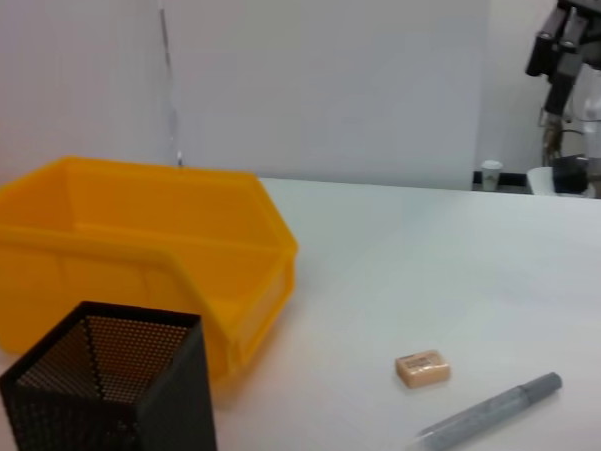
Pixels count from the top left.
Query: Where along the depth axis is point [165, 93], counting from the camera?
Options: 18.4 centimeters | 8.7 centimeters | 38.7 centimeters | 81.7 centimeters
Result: 81.7 centimeters
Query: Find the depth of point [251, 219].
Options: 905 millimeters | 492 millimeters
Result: 492 millimeters
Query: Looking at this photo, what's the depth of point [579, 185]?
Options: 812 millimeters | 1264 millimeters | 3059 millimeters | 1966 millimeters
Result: 1966 millimeters
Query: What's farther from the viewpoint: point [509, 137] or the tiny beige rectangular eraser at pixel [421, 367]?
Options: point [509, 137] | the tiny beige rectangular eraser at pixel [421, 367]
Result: point [509, 137]
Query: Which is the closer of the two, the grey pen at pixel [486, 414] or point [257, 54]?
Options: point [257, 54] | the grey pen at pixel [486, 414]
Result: the grey pen at pixel [486, 414]
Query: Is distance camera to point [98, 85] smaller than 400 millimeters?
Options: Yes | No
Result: No
